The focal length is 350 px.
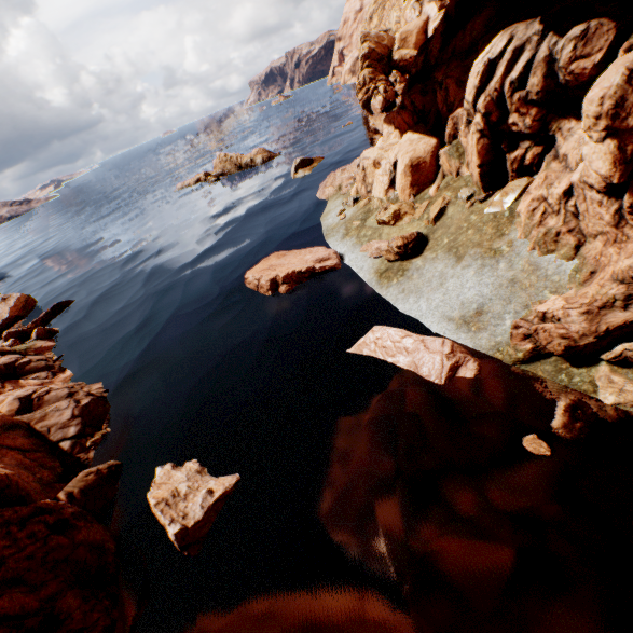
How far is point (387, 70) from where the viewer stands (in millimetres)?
43418

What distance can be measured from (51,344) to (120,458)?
13688mm

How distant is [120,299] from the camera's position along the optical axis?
76.5 ft

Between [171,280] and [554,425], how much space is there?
21.6m

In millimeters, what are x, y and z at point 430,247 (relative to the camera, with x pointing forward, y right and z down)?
(13161, 4342, -2612)

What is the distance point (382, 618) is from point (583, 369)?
271 inches

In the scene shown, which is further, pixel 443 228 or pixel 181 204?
pixel 181 204

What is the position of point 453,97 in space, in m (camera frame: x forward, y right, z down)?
(14.28, 5.60, -8.93)

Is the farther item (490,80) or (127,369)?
(127,369)

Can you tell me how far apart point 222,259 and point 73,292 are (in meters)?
14.8

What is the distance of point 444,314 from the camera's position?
1111 cm

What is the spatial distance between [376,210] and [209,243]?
46.5ft

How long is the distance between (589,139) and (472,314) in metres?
4.99

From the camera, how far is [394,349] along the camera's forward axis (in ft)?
35.0

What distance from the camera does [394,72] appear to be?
139 feet

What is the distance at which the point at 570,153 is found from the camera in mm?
9491

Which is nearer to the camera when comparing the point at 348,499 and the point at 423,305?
the point at 348,499

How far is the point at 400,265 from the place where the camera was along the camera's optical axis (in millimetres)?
13806

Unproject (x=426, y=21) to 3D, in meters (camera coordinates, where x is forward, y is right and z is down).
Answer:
(41.15, 12.89, -34.59)

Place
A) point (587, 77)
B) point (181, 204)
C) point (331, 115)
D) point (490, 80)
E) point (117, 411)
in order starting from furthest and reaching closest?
point (331, 115), point (181, 204), point (117, 411), point (490, 80), point (587, 77)

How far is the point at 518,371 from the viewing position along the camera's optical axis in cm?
895

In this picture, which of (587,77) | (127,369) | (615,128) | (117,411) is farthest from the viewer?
(127,369)

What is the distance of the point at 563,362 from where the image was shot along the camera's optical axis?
841cm
